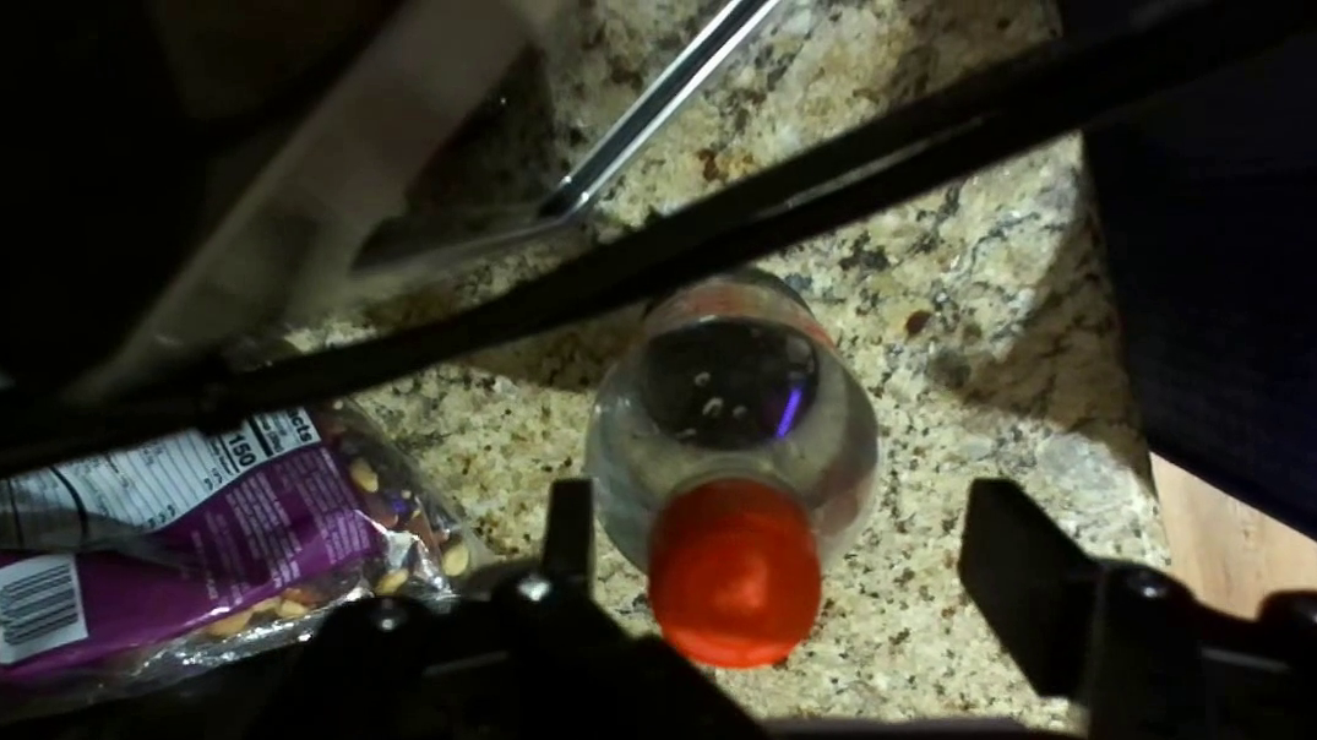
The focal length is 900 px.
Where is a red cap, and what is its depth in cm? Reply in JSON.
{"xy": [734, 572], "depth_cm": 14.3}
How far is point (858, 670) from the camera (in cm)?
40.4
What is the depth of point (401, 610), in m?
0.11
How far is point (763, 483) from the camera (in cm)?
15.6
